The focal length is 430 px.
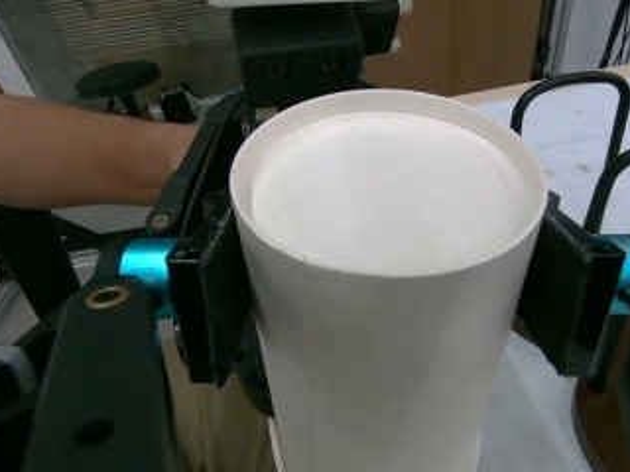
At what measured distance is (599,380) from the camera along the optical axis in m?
0.20

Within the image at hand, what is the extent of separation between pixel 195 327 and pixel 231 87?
2.42m

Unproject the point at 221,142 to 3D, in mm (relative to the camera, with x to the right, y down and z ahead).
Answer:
(-36, -36, 168)

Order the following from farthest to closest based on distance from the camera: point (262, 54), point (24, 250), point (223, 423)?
1. point (24, 250)
2. point (223, 423)
3. point (262, 54)

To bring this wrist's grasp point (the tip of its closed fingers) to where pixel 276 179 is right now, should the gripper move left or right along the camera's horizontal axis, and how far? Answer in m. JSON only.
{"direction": "left", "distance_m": 0.023}

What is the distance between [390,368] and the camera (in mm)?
77

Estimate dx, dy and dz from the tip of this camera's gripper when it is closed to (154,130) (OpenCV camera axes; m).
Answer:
(-0.129, -0.081, 0.198)

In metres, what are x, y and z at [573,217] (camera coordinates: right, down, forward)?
(0.208, -0.015, 0.330)

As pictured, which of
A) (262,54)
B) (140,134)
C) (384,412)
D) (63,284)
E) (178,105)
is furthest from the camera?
(178,105)

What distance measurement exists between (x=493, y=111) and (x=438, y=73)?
4.908 feet

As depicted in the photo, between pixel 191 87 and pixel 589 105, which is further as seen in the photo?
pixel 191 87

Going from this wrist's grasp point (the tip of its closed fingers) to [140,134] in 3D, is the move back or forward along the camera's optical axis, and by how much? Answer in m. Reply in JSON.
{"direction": "forward", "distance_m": 0.197}

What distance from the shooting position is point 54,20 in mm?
1916

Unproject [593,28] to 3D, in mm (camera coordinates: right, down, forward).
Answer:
(1189, -888, 1738)

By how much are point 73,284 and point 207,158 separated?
0.40m

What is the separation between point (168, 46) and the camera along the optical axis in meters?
2.11

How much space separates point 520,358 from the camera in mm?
239

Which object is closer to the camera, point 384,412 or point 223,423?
point 384,412

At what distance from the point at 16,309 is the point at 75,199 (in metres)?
1.40

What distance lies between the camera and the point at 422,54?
1803 millimetres

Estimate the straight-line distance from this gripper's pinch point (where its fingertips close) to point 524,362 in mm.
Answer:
175

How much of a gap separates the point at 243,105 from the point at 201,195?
0.04m

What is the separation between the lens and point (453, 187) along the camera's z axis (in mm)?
78

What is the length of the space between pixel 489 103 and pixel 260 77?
459 mm

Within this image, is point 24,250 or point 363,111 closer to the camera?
point 363,111

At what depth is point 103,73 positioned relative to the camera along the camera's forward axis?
68.93 inches

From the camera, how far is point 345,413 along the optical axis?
0.09 meters
